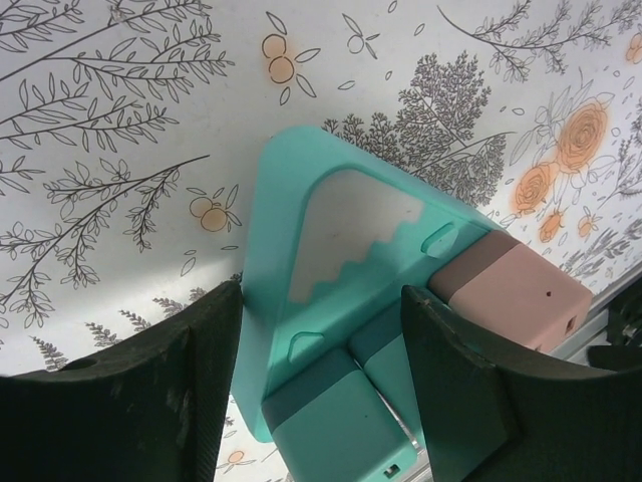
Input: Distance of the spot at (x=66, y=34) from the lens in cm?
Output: ~11.3 centimetres
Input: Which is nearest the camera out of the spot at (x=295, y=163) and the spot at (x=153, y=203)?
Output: the spot at (x=295, y=163)
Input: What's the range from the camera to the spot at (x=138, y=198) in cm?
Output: ~14.0 centimetres
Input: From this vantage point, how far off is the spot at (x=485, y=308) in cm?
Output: ~14.4 centimetres
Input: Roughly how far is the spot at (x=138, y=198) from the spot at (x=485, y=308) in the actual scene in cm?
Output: ~13.2 centimetres
